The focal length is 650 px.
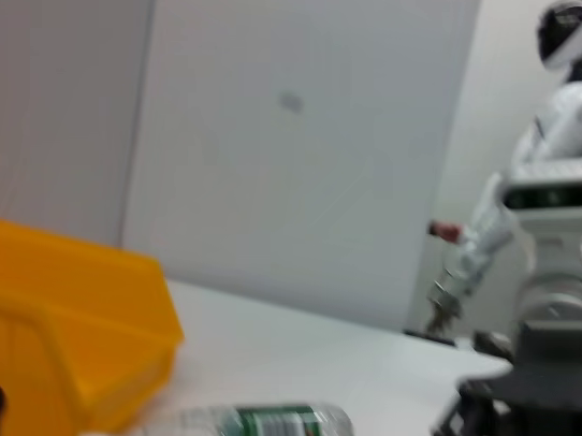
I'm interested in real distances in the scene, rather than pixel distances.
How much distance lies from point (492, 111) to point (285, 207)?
2053 mm

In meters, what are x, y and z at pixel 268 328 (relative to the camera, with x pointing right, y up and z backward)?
(-0.025, -0.128, -0.757)

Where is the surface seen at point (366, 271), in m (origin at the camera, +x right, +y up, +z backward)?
(0.098, -0.069, -0.846)

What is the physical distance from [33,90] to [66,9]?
0.09m

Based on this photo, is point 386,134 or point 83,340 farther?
point 386,134

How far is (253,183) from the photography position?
0.85m

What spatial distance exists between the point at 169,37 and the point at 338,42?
21.7cm

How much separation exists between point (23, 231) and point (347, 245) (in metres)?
0.42

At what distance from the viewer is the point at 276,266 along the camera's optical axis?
2.836 feet

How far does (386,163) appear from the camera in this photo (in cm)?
82.3

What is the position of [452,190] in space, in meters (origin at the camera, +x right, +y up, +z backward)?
(0.681, 0.116, -2.755)

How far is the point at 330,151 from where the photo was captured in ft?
2.73

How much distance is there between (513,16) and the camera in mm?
2620

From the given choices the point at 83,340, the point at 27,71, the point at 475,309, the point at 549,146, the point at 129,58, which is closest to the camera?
the point at 83,340

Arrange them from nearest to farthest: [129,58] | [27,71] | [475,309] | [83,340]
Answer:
[83,340] < [27,71] < [129,58] < [475,309]

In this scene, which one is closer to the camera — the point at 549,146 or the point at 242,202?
the point at 242,202

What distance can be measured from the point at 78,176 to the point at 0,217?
5.40 inches

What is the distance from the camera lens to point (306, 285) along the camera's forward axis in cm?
86.1

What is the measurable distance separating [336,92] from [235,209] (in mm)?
201

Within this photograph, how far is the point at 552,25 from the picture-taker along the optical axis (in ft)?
6.53

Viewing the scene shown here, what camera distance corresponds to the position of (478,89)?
8.786 ft

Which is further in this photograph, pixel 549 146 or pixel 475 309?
pixel 475 309

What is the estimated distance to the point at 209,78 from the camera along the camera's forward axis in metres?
0.84
